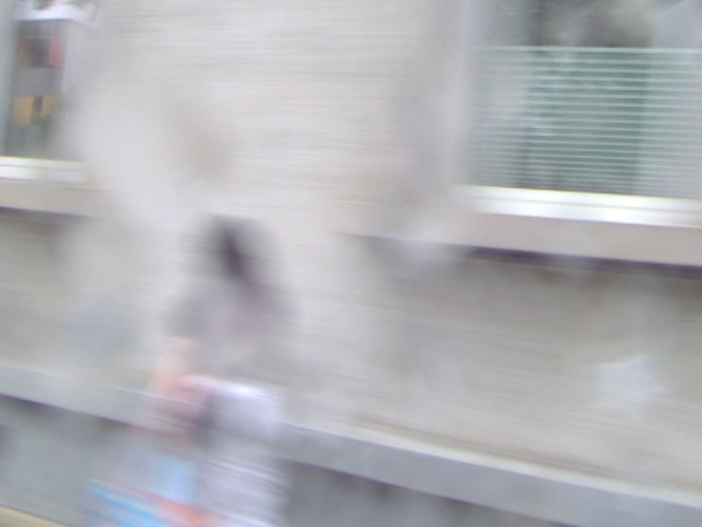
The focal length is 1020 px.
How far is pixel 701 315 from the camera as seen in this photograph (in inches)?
143

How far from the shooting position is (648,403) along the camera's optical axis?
369 cm

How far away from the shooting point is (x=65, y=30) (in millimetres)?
8246

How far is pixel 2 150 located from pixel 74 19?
260 cm

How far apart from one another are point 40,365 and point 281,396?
1.70 m

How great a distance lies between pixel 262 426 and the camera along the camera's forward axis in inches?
151

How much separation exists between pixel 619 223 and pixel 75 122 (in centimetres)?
556

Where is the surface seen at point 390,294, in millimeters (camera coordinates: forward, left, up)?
(4242, -162, -127)

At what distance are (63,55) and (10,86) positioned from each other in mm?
2254

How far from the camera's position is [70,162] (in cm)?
838

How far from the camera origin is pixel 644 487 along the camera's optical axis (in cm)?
365

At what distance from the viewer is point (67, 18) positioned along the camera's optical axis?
26.9 feet

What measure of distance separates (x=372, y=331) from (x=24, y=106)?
3.11 m

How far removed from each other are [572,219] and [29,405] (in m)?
2.91

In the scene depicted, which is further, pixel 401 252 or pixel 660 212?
pixel 401 252

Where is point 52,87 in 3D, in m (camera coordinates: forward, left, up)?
(8.14, 2.39, 1.35)

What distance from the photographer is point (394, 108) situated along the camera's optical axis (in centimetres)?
433

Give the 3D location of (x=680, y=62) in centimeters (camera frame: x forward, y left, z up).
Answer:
(402, -129, 75)

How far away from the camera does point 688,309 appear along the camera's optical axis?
3.65 metres
